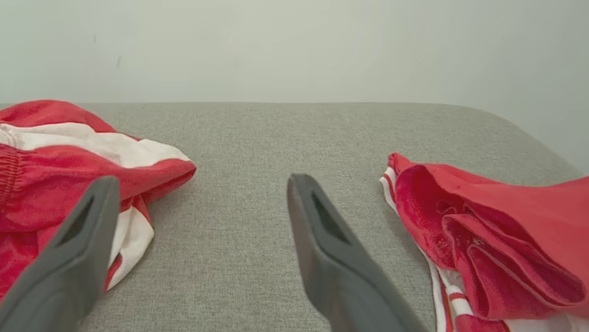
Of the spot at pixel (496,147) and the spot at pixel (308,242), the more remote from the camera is the spot at pixel (496,147).
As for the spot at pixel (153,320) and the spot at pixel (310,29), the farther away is the spot at pixel (310,29).
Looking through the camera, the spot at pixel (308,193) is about 4.1 inches away.
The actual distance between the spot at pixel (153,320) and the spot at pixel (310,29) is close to 20.9 inches.
